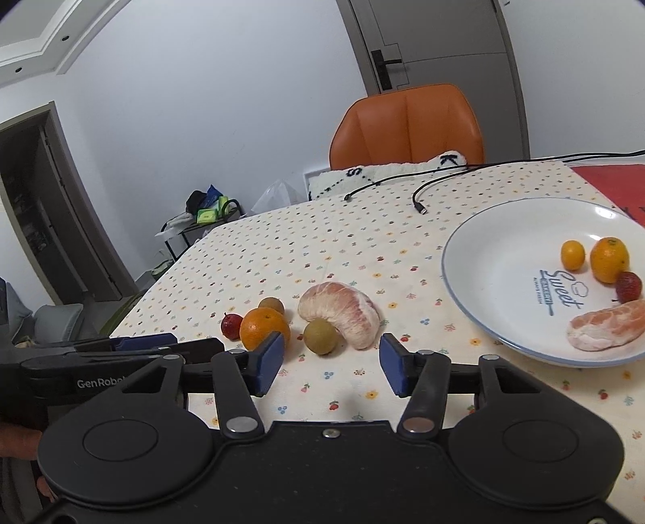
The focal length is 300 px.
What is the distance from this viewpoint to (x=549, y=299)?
0.186m

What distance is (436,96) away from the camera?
721 millimetres

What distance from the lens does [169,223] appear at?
193.2 cm

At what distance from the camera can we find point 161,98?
1.606 m

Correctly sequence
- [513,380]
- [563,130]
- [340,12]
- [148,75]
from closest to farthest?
[513,380]
[563,130]
[340,12]
[148,75]

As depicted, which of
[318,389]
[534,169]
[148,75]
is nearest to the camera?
[318,389]

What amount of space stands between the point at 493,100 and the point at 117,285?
3.350 metres

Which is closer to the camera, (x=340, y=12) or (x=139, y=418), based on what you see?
(x=139, y=418)

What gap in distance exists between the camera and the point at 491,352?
0.178 metres

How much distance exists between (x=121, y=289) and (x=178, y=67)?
6.773 feet

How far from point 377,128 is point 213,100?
1324 millimetres

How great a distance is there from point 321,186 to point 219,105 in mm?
1265

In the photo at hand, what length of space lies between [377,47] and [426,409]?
5.666 ft

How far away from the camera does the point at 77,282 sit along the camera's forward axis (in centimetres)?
256.8

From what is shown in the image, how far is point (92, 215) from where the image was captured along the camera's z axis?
200.9cm

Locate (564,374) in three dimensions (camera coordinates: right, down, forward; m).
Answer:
(0.147, 0.068, 0.139)

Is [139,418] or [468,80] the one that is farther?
[468,80]

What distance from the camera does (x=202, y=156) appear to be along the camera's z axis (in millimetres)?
1823

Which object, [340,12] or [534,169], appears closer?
[534,169]

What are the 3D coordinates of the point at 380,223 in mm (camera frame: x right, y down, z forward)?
(64, -56, 393)

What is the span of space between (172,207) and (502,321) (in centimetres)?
239.4

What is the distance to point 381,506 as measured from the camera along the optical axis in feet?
0.119

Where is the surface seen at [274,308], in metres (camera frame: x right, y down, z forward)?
(-0.052, 0.038, 0.270)
